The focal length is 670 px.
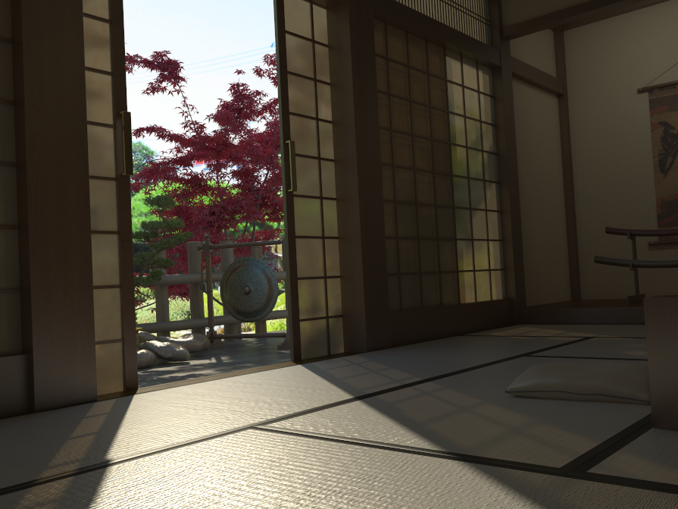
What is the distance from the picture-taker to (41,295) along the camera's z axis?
2660 mm

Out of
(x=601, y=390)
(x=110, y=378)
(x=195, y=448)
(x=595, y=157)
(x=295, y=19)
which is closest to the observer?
(x=195, y=448)

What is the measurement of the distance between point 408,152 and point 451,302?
118cm

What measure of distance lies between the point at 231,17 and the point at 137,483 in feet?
34.1

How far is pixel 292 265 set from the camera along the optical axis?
3.98m

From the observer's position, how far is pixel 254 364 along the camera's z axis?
4.74 metres

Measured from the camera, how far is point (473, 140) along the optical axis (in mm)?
5519

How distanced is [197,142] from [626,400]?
21.6 feet

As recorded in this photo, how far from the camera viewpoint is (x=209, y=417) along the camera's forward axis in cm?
229

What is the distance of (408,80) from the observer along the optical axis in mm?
4858

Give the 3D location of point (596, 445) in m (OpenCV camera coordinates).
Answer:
(0.64, 0.47, 1.65)

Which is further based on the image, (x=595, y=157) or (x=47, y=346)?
(x=595, y=157)

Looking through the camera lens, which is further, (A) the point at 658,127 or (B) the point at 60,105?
(A) the point at 658,127

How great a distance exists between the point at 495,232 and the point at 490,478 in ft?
14.6

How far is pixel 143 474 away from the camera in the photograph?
1623 mm

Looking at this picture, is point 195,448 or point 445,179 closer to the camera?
point 195,448

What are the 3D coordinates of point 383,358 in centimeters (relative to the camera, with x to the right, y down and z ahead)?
(25, 58, 373)

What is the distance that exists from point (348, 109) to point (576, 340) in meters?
2.02

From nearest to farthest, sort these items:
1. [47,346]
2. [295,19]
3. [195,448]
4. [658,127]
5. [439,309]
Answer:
[195,448], [47,346], [295,19], [439,309], [658,127]

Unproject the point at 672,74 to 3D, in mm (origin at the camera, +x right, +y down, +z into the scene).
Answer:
(3101, -1671, 6202)

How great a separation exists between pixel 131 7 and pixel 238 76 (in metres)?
1.86

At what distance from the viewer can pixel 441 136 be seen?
5.14 metres

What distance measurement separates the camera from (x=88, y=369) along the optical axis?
2.79m
